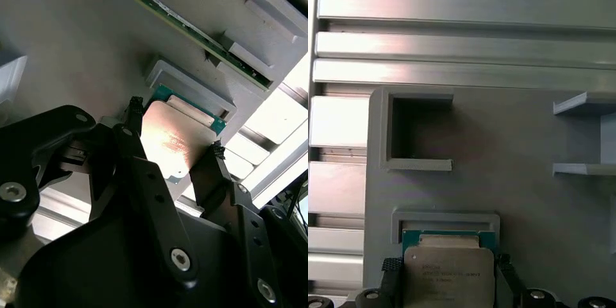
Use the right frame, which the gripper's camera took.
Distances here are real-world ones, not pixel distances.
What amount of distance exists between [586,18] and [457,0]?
0.261 ft

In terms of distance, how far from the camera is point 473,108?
185 mm

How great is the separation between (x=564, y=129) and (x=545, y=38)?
0.188ft

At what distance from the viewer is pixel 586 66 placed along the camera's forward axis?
19.8 cm

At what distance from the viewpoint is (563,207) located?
0.188m

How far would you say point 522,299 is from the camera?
11.4cm

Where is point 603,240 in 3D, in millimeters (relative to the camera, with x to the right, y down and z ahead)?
(81, 50, 190)

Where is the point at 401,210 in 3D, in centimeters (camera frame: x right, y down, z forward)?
(-3.4, 3.1, 17.5)

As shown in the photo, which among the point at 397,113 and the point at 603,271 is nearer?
the point at 397,113

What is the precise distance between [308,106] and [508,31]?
0.430 ft

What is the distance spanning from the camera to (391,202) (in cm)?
17.9

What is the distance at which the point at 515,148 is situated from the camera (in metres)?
0.186

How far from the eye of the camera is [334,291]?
185 mm

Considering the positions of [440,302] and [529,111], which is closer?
[440,302]

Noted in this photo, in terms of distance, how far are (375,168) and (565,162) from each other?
110mm

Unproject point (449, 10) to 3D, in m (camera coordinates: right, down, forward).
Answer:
(-0.008, -0.088, 0.190)

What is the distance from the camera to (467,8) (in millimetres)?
191

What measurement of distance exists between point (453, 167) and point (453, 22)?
0.088 meters

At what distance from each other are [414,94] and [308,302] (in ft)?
0.311

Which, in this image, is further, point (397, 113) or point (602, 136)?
point (602, 136)

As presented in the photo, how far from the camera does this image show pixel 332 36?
0.185 meters
